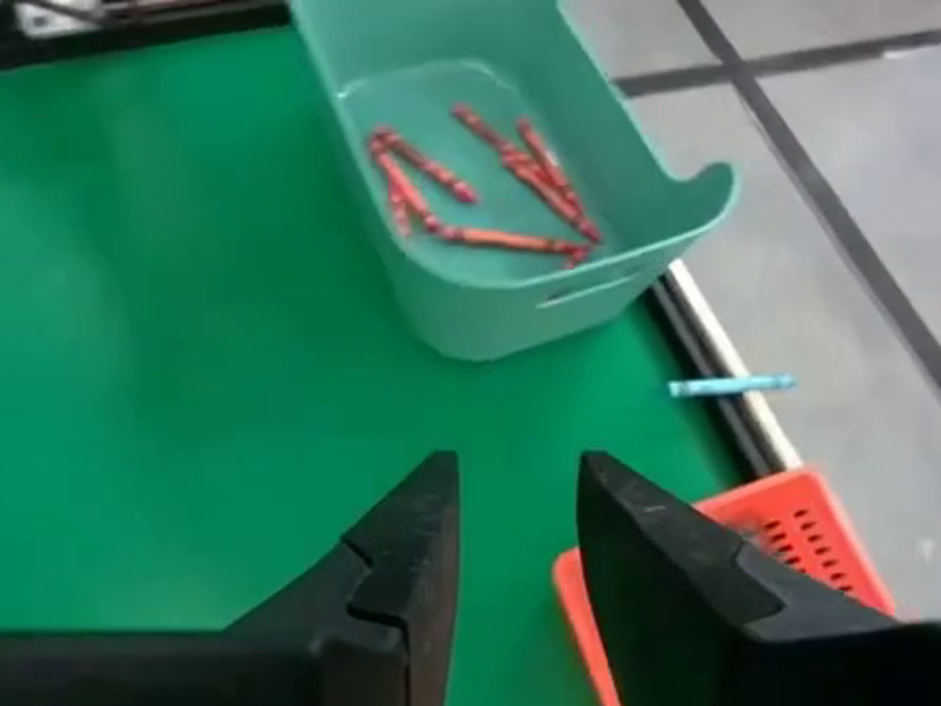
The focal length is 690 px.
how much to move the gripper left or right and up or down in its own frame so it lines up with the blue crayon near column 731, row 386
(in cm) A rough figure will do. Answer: Move 15 centimeters right and 9 centimeters down.
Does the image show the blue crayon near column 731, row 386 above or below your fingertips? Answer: The blue crayon near column 731, row 386 appears above the fingertips in the image.
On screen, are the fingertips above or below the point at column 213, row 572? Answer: In the 2D image, the fingertips are above the point at column 213, row 572.
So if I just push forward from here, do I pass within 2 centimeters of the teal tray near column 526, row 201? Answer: no
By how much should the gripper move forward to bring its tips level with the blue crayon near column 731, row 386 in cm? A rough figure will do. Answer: Something like 28 centimeters.
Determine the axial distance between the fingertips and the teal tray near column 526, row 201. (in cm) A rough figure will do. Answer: 39 centimeters.
